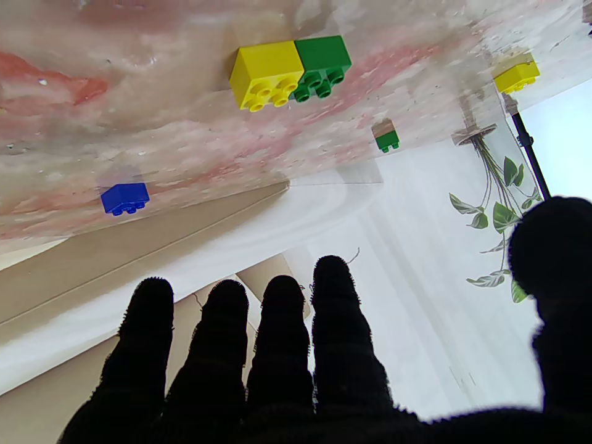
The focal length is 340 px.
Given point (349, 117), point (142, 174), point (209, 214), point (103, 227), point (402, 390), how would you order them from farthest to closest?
point (402, 390) → point (209, 214) → point (103, 227) → point (349, 117) → point (142, 174)

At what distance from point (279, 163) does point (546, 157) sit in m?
0.973

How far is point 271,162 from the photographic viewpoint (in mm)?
445

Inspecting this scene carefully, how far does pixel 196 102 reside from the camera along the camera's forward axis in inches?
8.25

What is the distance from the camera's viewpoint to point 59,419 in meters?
0.373

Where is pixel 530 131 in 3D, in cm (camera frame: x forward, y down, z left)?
(105.1, -27.5, -70.4)

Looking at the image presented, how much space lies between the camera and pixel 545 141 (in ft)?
3.407

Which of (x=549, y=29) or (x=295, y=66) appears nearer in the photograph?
(x=295, y=66)

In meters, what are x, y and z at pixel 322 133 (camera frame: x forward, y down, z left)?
(0.399, -0.104, -0.031)

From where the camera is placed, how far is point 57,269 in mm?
414

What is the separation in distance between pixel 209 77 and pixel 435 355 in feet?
2.324

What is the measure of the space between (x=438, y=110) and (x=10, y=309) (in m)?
0.612

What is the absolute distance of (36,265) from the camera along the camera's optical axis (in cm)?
40.5

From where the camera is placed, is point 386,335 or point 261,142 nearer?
point 261,142

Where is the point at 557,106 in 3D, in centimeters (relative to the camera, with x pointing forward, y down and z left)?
(100.1, -33.0, -74.9)

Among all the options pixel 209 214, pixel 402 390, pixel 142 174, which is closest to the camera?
pixel 142 174

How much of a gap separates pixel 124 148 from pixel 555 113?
3.917 feet

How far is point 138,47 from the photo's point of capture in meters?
0.142

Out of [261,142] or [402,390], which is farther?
[402,390]

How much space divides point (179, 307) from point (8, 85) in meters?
0.389

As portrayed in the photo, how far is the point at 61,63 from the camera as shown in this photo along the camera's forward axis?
13.4 cm

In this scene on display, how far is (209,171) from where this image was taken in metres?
0.378

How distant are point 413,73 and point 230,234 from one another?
35.1 centimetres
